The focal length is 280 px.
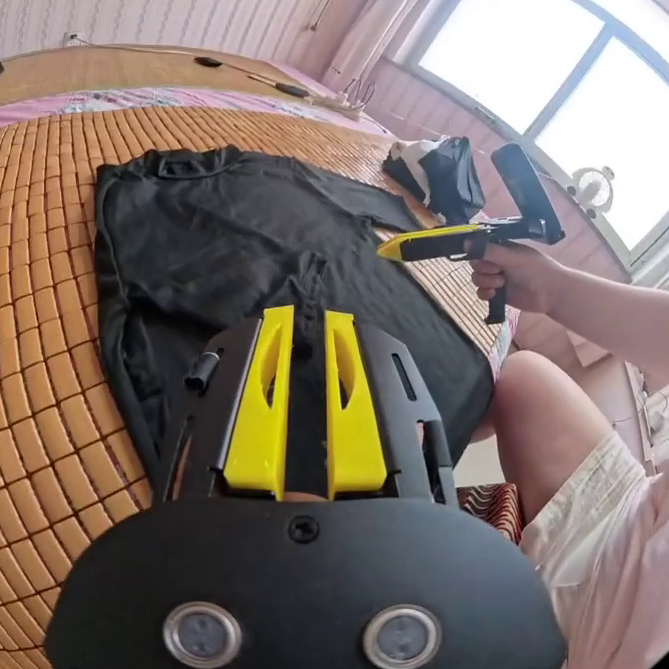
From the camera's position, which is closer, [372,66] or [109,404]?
[109,404]

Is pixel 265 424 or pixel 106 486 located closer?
pixel 265 424

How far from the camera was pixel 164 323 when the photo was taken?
240 millimetres

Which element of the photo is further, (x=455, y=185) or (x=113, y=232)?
(x=455, y=185)

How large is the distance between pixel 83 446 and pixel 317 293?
303mm

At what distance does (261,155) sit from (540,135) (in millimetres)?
2026

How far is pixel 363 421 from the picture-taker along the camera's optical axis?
3.05 inches

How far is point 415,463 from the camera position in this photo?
0.223ft

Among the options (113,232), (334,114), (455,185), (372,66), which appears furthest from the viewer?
(372,66)

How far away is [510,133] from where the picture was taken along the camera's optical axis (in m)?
1.410

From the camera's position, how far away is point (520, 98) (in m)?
1.259

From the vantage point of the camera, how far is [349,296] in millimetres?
388

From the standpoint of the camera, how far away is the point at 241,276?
0.316m

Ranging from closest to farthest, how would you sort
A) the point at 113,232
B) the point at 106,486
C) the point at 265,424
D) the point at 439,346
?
the point at 265,424 → the point at 106,486 → the point at 113,232 → the point at 439,346

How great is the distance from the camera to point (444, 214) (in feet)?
2.528

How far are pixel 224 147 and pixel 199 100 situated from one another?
1.158 feet

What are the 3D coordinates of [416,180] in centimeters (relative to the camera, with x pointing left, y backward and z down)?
(-26.9, -79.4, -48.2)

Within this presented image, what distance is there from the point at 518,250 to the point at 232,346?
30.1 cm

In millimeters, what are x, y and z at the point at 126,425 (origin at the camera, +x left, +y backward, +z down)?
(165, -183, 77)

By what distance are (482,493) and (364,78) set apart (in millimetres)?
2487

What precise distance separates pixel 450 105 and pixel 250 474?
228.4 cm

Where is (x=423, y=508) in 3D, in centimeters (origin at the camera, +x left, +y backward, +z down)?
(-2.0, -5.4, 3.8)

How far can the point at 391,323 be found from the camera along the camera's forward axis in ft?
1.321
